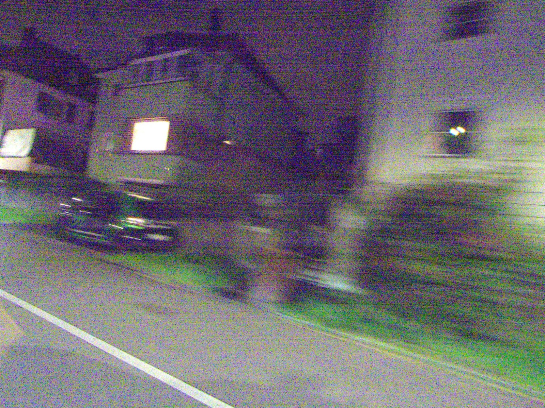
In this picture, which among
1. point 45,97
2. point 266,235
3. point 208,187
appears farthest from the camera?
point 45,97

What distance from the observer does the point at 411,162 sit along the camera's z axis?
27.7 feet

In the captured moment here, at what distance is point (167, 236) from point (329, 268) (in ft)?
13.6

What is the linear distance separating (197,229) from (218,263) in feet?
4.56

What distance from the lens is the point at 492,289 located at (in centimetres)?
415

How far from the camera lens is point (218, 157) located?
9590mm

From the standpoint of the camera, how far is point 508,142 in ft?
14.8

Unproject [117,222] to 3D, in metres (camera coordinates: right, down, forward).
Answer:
(-3.74, 0.43, 8.00)

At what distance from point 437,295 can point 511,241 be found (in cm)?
119

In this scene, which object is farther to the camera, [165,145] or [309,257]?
[165,145]

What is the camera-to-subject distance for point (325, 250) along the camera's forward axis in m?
8.72

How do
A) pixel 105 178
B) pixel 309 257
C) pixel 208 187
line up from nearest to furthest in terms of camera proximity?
pixel 309 257
pixel 208 187
pixel 105 178

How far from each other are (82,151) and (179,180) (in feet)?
52.2

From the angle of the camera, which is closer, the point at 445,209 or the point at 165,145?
the point at 445,209

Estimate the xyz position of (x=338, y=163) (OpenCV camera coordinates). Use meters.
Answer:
(6.23, -3.68, 31.89)

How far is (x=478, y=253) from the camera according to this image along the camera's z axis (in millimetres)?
4363

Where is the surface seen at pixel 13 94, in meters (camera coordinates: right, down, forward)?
(-15.99, -6.50, 20.60)

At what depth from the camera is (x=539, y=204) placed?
7.10 m

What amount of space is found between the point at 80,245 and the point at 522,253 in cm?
934

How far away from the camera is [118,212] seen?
805cm

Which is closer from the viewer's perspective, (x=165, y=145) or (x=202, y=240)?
(x=202, y=240)

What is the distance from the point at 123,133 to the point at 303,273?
1050 cm

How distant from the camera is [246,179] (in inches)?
357
